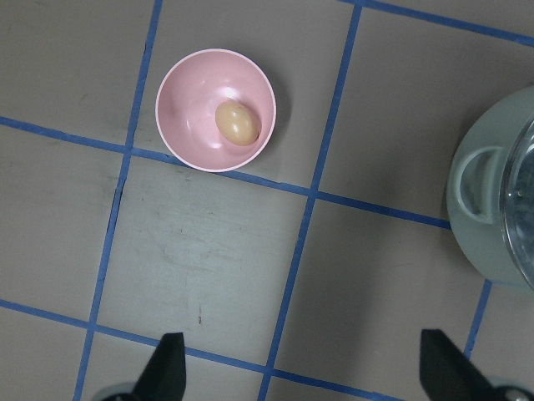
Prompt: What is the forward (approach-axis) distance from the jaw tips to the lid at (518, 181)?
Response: 20.7 centimeters

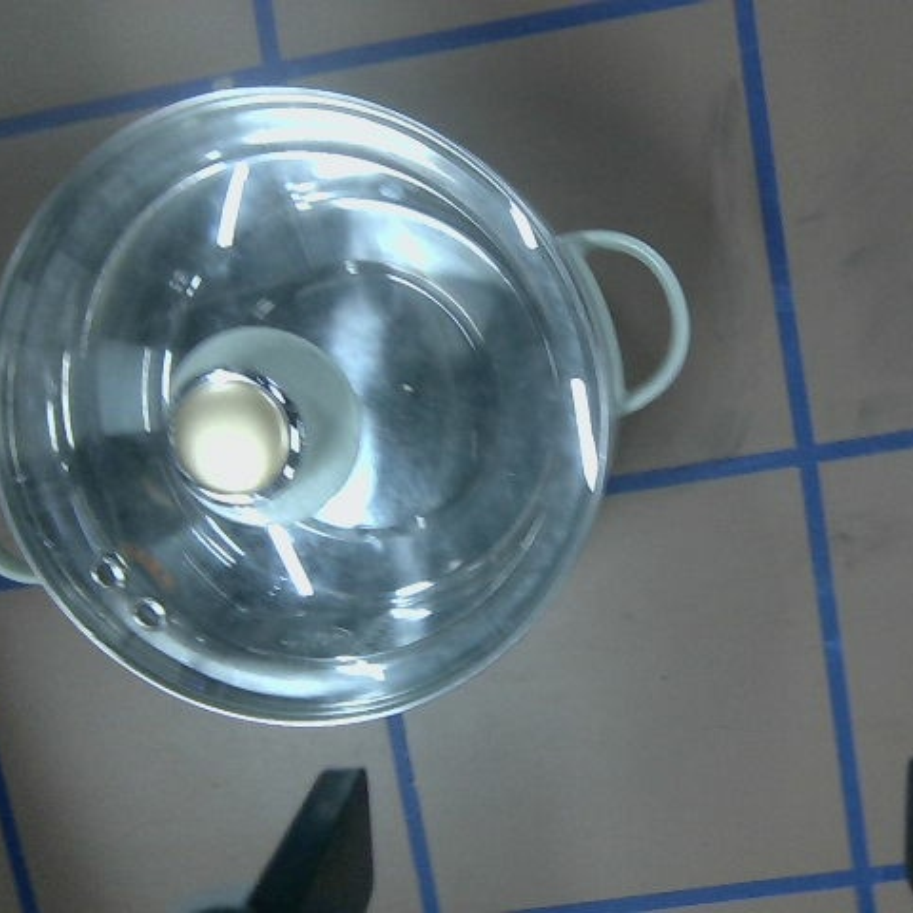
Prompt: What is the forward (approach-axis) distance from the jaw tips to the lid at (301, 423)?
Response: 13.4 centimeters

